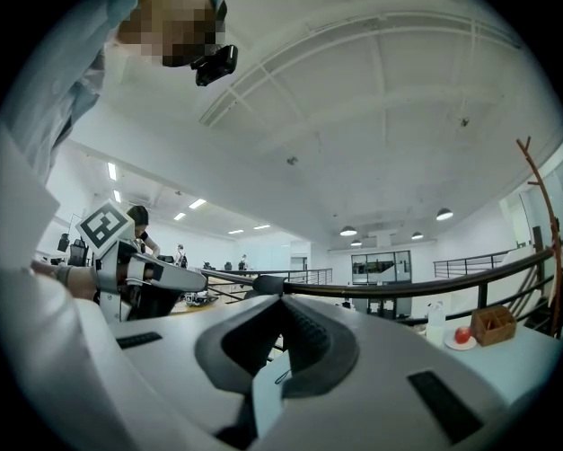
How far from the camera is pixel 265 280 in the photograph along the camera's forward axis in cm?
100.8

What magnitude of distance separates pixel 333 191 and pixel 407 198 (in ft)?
9.19

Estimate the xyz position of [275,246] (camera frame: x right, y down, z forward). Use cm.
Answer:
(-30.2, 101.3, 641.2)

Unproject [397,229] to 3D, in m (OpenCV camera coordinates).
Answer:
(5.525, 0.174, 5.298)

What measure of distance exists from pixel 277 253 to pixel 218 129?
5.26 meters

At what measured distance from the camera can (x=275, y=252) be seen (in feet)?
20.65

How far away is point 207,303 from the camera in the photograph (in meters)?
1.05

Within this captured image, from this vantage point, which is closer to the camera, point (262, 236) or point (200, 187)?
point (200, 187)

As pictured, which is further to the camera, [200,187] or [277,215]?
[277,215]

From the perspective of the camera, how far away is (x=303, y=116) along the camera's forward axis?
6.814 ft

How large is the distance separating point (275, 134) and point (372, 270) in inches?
273.81

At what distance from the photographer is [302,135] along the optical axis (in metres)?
2.44

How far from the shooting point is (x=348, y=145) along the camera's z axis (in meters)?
2.53

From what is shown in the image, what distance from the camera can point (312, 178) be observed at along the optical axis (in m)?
3.56

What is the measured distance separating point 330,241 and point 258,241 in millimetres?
3725

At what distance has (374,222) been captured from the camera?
522.7cm

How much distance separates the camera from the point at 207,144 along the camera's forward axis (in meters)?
2.10

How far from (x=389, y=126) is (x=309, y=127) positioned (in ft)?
5.39

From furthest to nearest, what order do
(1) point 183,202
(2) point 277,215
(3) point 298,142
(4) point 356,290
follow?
(1) point 183,202
(2) point 277,215
(3) point 298,142
(4) point 356,290

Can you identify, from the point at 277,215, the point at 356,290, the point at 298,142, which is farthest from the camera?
the point at 277,215

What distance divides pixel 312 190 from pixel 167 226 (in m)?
6.10

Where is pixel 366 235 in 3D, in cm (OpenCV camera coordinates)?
(410.2, 48.8, 587.1)
